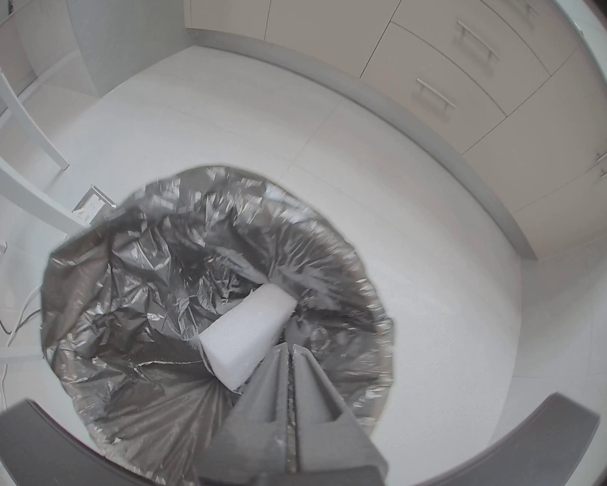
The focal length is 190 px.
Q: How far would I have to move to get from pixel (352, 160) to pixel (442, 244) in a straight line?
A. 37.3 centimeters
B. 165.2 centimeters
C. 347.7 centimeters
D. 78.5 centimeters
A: A
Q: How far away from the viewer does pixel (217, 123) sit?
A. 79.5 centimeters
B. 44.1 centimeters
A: B
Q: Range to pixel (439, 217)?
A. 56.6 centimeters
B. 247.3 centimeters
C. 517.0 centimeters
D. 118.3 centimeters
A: A
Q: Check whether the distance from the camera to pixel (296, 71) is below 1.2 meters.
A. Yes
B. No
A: A
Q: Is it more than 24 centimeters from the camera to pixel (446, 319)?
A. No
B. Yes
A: B
